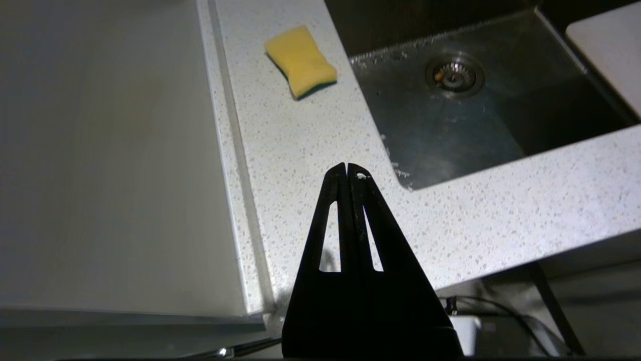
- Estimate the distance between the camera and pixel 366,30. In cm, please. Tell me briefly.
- 66.0 cm, roughly.
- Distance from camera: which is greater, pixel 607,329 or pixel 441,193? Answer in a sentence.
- Pixel 607,329 is the more distant one.
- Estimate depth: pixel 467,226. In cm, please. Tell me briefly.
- Depth: 32.3 cm.
